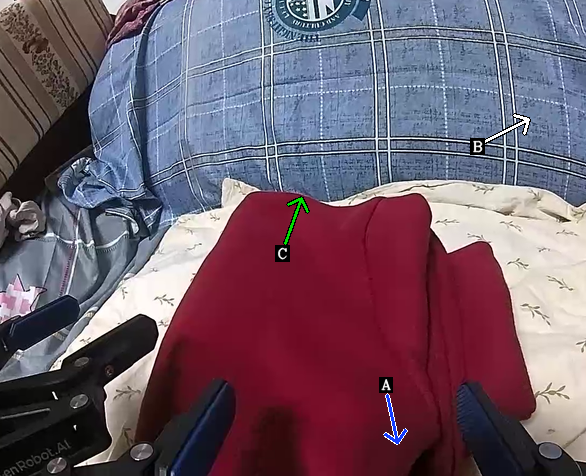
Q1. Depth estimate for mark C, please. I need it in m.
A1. 0.292

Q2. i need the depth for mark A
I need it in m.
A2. 0.107

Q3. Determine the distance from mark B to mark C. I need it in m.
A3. 0.295

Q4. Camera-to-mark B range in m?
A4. 0.308

